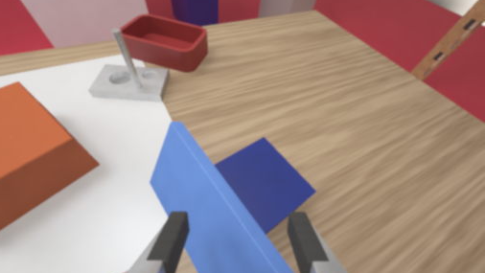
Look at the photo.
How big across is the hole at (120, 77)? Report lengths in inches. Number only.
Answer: 1
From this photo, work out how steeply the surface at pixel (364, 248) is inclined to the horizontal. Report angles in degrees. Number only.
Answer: 0
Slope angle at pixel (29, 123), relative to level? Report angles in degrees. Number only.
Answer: 0
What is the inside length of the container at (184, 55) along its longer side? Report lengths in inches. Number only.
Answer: 4
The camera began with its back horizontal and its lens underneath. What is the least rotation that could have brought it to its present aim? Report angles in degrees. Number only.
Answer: 39
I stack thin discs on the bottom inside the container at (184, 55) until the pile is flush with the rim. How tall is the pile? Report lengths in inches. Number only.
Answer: 1
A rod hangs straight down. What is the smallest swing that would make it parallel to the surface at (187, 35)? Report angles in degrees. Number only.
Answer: 1
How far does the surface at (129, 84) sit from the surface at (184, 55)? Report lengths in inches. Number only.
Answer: 3
